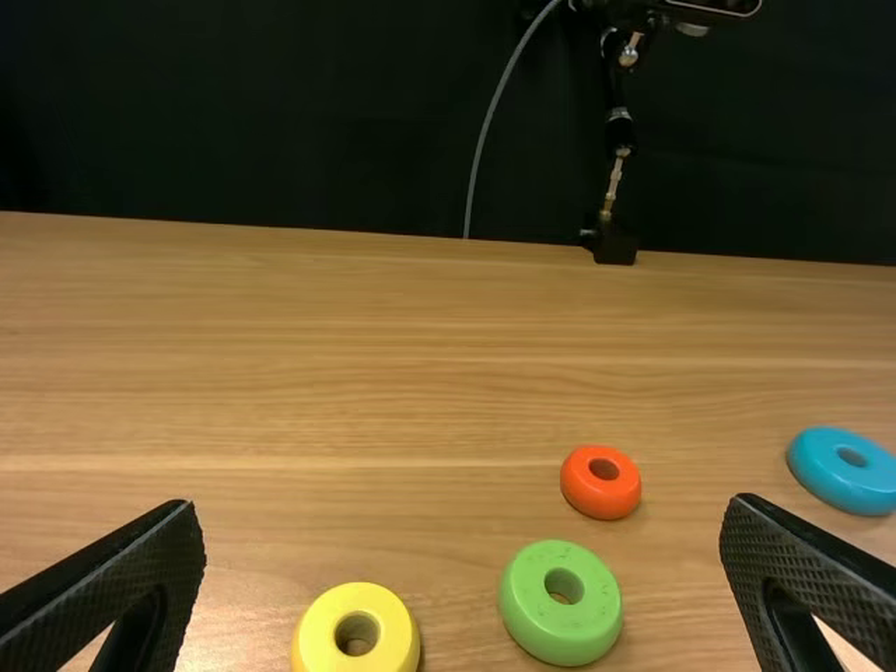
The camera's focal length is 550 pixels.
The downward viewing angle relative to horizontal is 31 deg.
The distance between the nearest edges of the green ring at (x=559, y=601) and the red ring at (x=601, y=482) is 37 millimeters.
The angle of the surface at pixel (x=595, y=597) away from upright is 88 deg.
